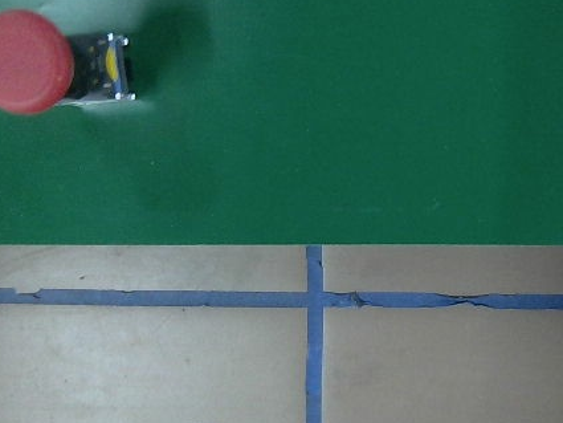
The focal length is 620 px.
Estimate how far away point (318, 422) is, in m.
0.398
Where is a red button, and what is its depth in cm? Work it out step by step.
Pixel: (20, 60)
Edge pixels: (21, 11), (21, 113)
Span in pixels = 113 - 11 = 102 px
True span ≈ 4.2 cm
Depth = focal length · true span / span in pixels = 620 · 4.2 / 102 = 25.5 cm
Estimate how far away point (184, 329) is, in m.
0.392
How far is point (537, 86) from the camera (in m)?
0.299
